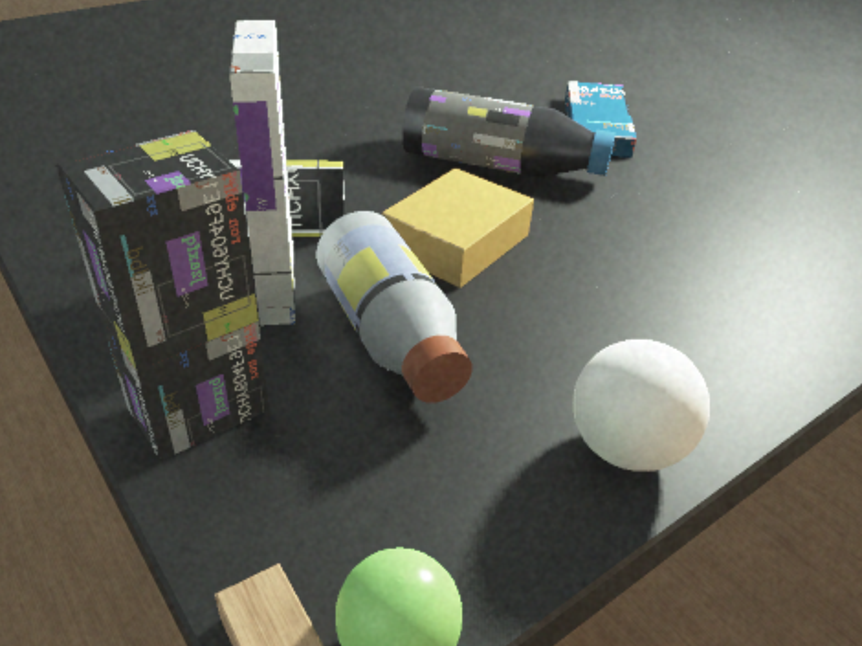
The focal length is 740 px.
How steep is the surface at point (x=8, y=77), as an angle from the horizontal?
0 degrees
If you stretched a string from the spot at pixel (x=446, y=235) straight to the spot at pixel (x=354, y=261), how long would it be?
3 inches
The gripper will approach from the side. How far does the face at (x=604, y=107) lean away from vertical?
90 degrees
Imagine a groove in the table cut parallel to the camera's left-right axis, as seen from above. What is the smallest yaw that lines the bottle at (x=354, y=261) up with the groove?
65 degrees
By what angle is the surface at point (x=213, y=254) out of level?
90 degrees
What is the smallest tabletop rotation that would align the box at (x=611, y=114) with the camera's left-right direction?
84 degrees
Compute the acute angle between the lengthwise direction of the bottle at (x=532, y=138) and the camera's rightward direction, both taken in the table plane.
17 degrees
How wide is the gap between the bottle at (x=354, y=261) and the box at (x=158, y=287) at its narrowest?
2 inches
